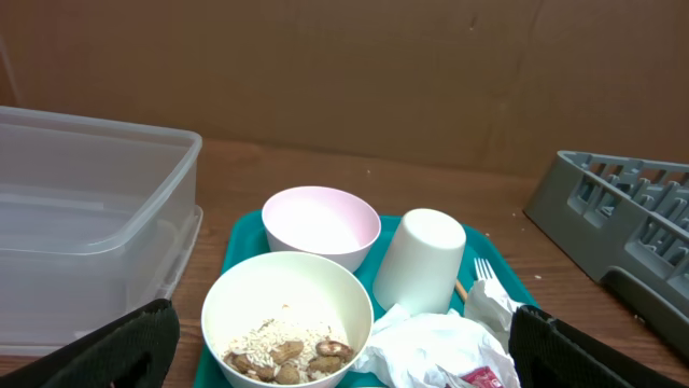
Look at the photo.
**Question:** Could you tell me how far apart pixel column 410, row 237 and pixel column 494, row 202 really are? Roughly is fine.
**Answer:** approximately 33 centimeters

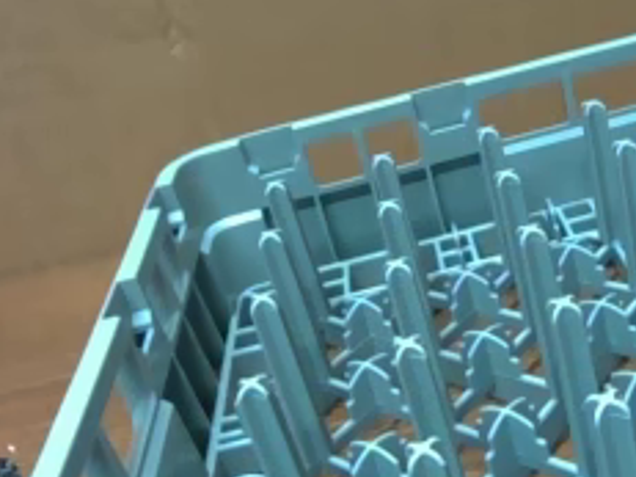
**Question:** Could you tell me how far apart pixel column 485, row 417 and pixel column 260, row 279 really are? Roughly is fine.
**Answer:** approximately 18 centimeters

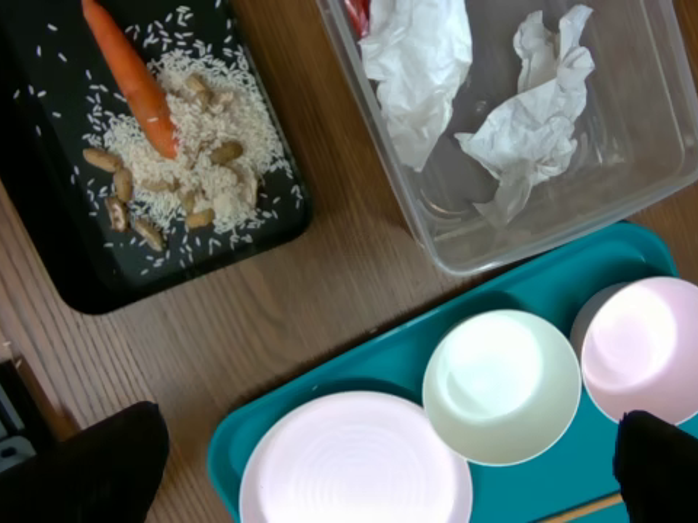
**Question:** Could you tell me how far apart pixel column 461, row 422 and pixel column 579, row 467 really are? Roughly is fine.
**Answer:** approximately 13 centimeters

